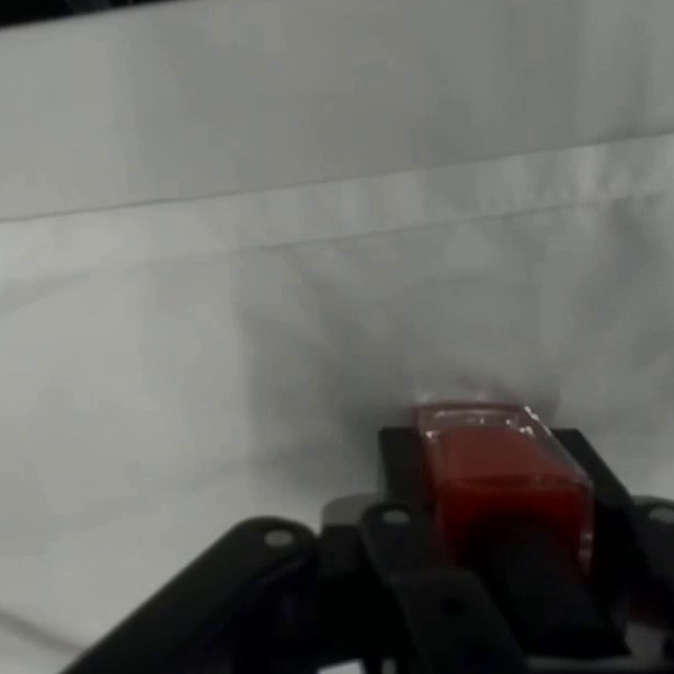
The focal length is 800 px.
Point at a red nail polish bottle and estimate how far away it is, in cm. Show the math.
Position in the image: (509, 486)
Edges: (425, 474), (592, 489)
Apparent size = √((592 − 425)² + (489 − 474)²) = 168 px
Actual size ≈ 2.8 cm
Distance = focal length × actual size / apparent size = 800 × 2.8 / 168 = 13.3 cm
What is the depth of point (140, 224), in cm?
16.5
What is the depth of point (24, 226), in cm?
16.4
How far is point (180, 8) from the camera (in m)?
0.155
